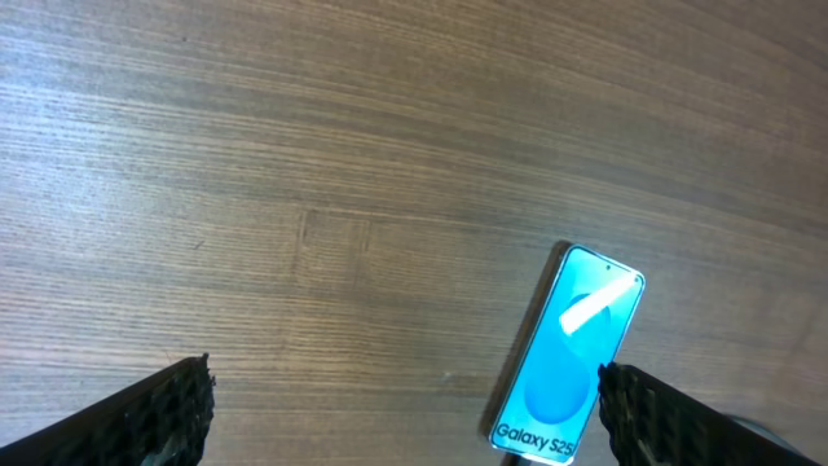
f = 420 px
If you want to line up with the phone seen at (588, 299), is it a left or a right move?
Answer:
Right
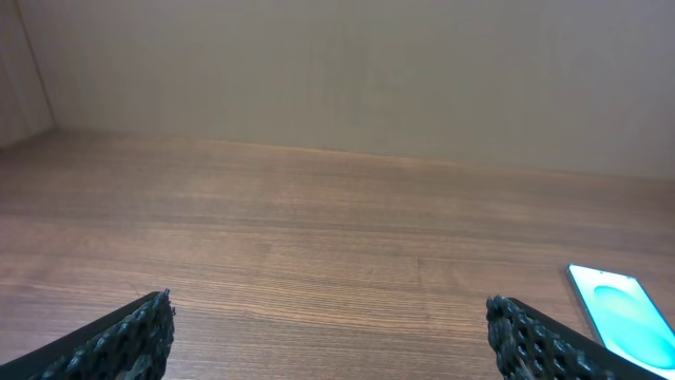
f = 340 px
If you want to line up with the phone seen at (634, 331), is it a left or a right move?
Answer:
Right
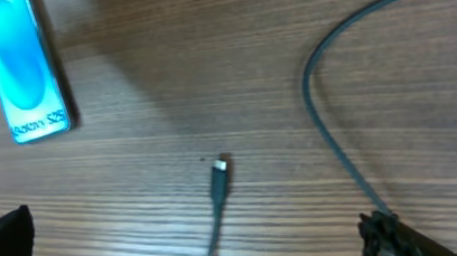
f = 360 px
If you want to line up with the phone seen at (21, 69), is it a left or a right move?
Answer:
Left
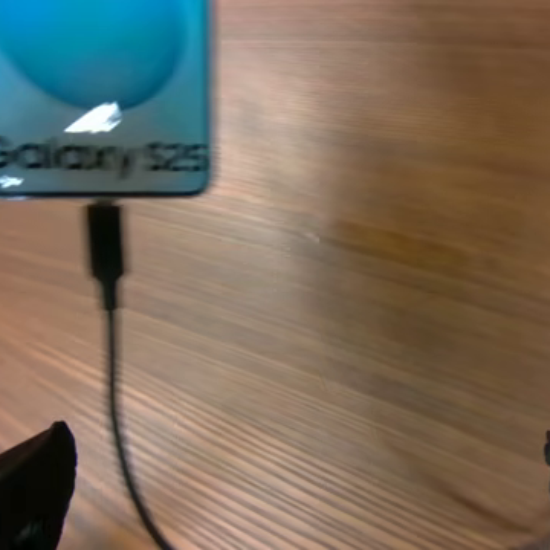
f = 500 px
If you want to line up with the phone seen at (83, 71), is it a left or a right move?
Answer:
Left
